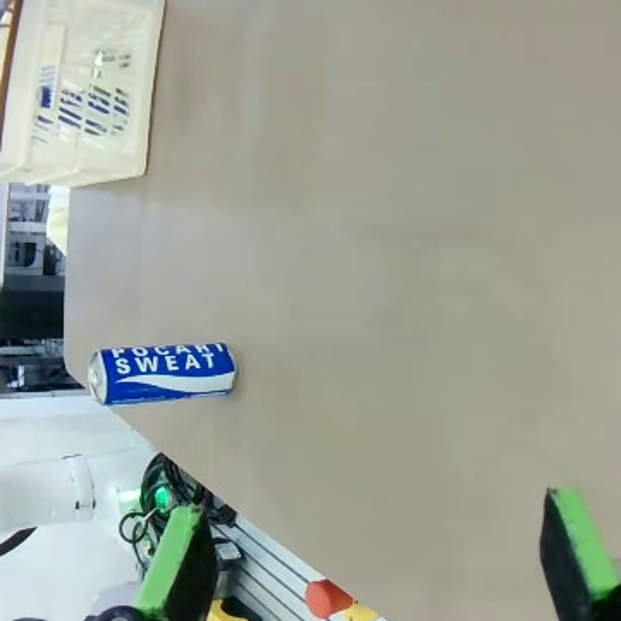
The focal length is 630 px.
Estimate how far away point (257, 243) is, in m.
0.53
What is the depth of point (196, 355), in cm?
53.0
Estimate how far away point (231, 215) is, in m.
0.57
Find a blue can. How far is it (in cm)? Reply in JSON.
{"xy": [162, 374], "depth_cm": 50.6}
